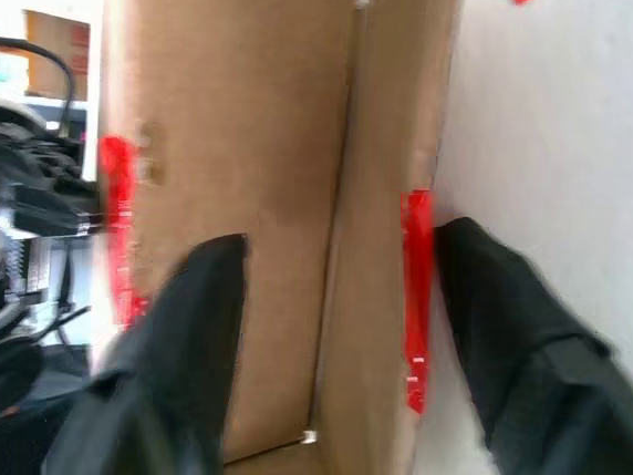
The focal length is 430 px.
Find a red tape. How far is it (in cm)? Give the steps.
Pixel: (416, 215)
Endpoints: (416, 190), (422, 413)
Size in pixels = √((422 - 416)² + (413 - 190)²) = 223 px
Real size ≈ 4.3 cm
Distance = focal length · real size / size in pixels = 430 · 4.3 / 223 = 8.3 cm
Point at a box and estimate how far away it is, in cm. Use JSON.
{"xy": [281, 103], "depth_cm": 12.4}
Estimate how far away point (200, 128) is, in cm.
11.1
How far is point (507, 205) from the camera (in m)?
0.085
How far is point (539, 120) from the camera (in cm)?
8.3
